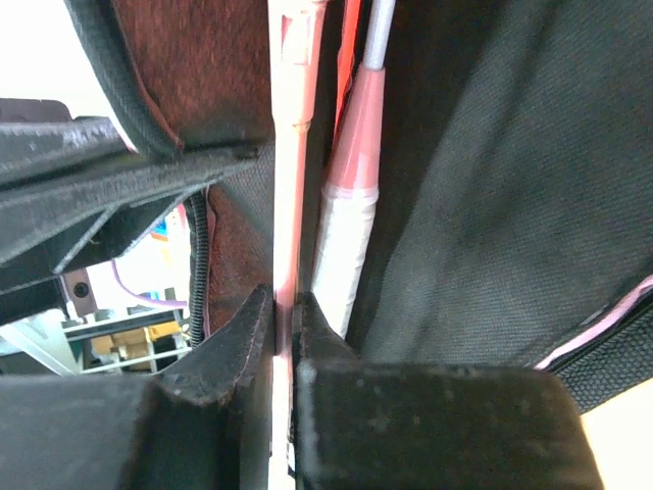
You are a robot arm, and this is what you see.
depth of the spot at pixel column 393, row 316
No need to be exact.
From the lens, the spot at pixel column 393, row 316 is about 23cm away.
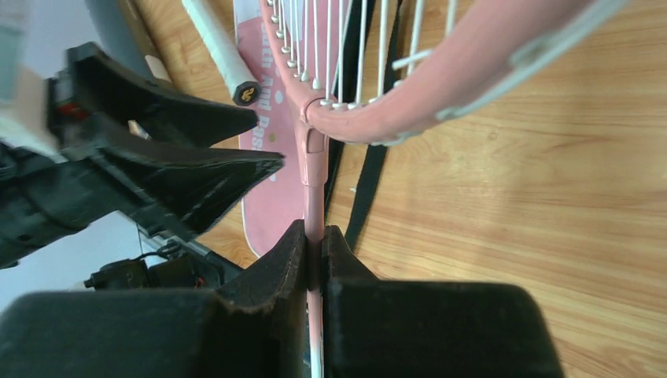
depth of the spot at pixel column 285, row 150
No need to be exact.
From the lens, the spot at pixel column 285, row 150 is about 31cm away.
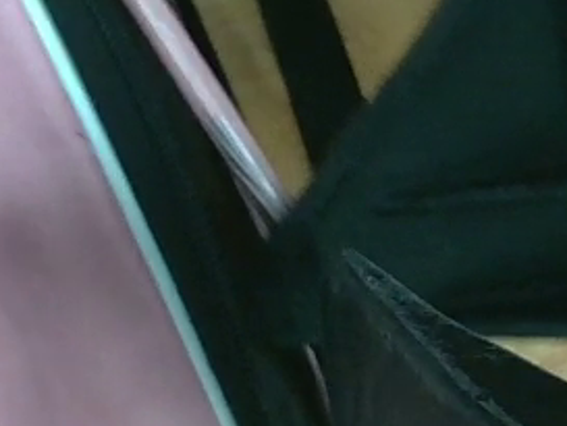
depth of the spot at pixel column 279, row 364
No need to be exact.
From the lens, the spot at pixel column 279, row 364 is about 17cm away.
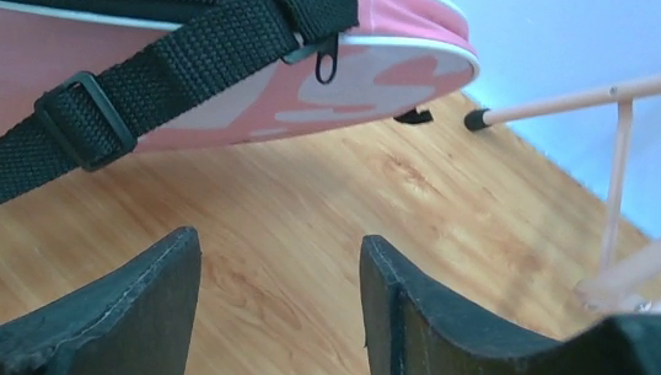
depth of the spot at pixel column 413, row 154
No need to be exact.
From the lens, the spot at pixel column 413, row 154 is about 47cm away.
